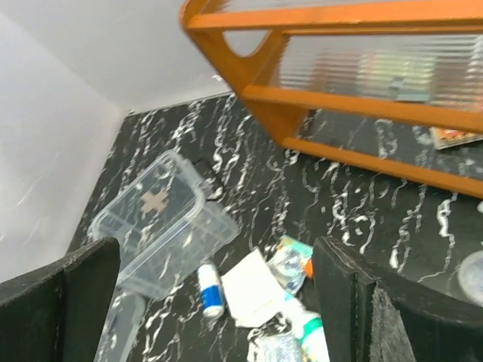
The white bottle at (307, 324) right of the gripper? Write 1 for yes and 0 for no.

1

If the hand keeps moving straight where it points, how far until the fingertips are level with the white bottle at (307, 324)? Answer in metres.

I'd say 0.093 metres.

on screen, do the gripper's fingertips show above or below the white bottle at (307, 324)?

In the image, the gripper's fingertips are above the white bottle at (307, 324).

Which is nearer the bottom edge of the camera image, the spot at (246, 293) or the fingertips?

The spot at (246, 293) is closer to the bottom edge than the fingertips.

